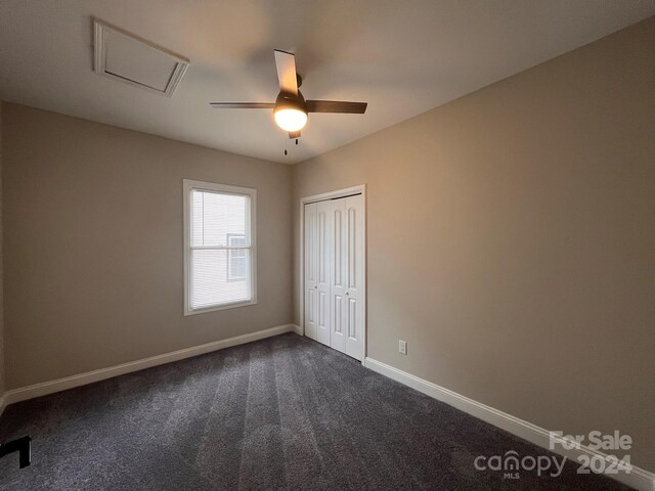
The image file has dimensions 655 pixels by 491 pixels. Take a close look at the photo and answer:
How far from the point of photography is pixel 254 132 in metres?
3.11

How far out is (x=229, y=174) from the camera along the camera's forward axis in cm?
378

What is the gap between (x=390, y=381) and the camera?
285cm

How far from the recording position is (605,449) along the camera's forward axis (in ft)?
5.53

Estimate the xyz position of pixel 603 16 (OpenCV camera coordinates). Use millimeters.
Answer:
(1595, -1323, 1521)

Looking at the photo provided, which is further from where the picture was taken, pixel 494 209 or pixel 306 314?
pixel 306 314

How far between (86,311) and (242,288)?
172 centimetres

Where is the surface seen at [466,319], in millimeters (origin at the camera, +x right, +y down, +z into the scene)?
(1223, 654, 2320)

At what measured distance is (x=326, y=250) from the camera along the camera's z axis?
3.78 m

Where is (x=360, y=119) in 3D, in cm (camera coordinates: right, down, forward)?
(35, -133, 277)

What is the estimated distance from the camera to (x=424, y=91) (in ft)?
7.48

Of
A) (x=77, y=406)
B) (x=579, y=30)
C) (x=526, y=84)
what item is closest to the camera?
(x=579, y=30)

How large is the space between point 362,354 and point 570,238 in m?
2.33

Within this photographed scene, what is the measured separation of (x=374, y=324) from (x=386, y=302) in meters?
0.34

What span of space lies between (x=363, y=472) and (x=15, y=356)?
10.7ft

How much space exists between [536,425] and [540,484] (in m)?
0.41

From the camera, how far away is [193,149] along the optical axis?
11.4 feet

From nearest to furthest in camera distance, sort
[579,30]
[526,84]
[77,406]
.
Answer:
[579,30] < [526,84] < [77,406]

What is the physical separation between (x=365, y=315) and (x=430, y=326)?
0.82 metres

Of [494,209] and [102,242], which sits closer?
[494,209]

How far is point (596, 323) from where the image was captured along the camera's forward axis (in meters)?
1.71

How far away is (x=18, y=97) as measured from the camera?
2.35 m

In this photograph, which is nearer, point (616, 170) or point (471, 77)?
point (616, 170)
